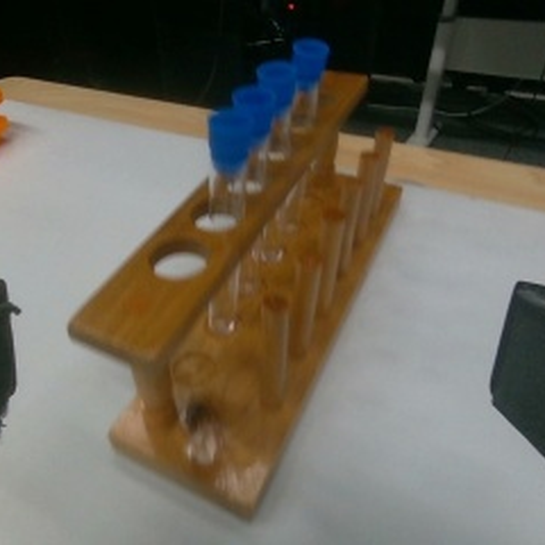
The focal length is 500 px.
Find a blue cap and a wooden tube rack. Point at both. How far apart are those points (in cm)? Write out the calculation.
Blue cap: pixel (230, 121), depth: about 17.5 cm
Wooden tube rack: pixel (139, 321), depth: about 15.9 cm
Gap across the image: about 7.5 cm
Depth gap = 17.5 - 15.9 = 1.6 cm
Straight-line distance = sqrt(gap across the image^2 + depth gap^2) = sqrt(7.5^2 + 1.6^2) = 7.7 cm
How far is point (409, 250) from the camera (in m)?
0.30
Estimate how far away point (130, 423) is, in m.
0.21
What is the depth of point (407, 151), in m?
0.43
